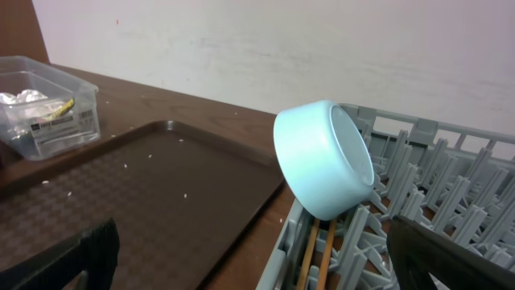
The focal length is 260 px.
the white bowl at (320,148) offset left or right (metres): right by 0.052
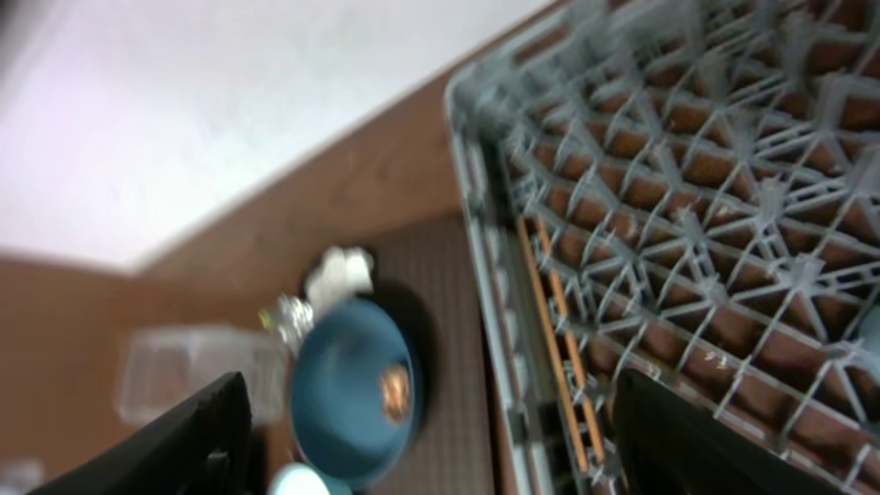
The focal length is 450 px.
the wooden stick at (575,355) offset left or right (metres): right by 0.122
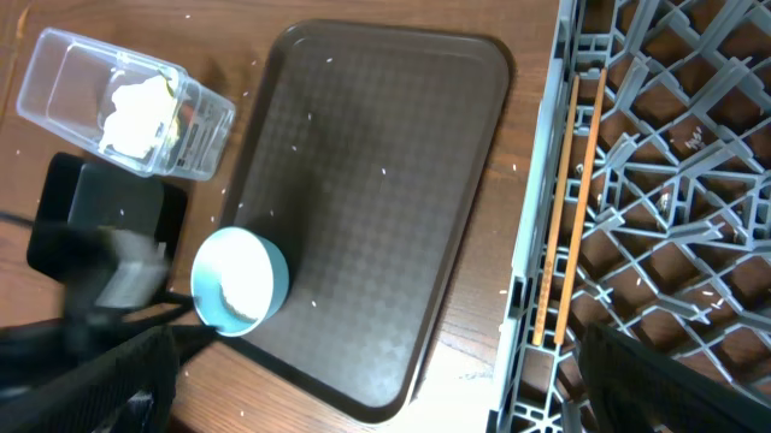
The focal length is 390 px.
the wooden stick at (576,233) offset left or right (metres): right by 0.163
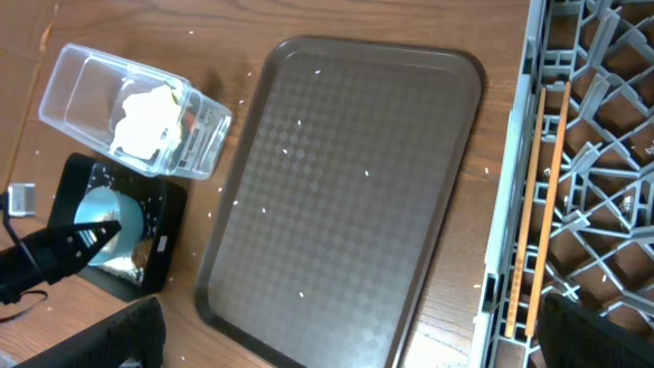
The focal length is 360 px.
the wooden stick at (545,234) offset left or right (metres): right by 0.172
